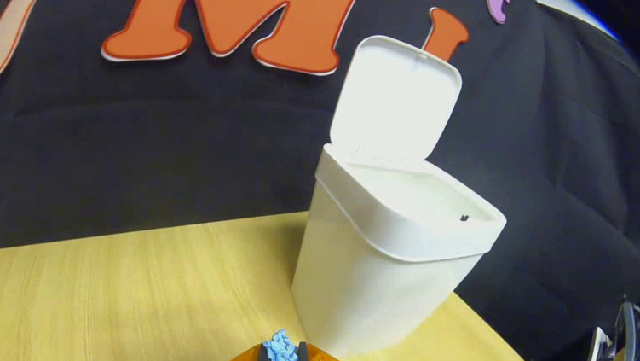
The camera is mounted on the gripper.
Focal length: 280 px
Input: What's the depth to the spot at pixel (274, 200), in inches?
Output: Depth: 24 inches.
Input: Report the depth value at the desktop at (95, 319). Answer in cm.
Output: The desktop at (95, 319) sits about 25 centimetres away.
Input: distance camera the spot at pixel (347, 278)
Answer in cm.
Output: It's 28 centimetres away.
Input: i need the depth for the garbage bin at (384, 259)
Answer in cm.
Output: The depth is 24 centimetres.
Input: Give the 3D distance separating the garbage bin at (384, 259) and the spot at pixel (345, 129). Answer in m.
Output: Just about 0.20 metres.
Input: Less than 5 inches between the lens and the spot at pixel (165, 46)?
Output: No.
